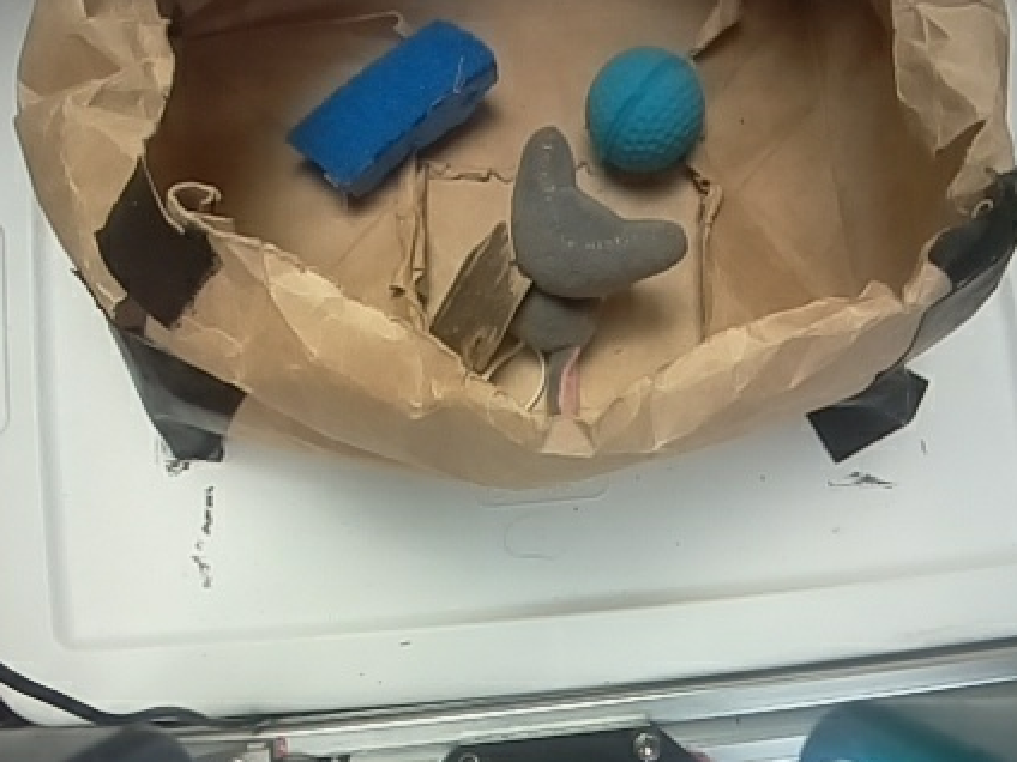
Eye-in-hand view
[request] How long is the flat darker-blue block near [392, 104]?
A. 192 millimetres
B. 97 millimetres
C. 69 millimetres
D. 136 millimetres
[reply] C.
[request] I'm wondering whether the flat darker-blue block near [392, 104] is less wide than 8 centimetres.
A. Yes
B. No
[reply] A.
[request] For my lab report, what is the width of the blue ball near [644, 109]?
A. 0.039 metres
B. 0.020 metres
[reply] A.
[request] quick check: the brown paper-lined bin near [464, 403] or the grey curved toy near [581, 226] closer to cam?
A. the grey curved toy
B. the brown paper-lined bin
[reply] B.
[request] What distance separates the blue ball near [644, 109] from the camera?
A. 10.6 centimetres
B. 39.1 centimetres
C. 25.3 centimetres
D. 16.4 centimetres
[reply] C.
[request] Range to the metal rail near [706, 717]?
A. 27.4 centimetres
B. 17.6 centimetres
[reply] A.
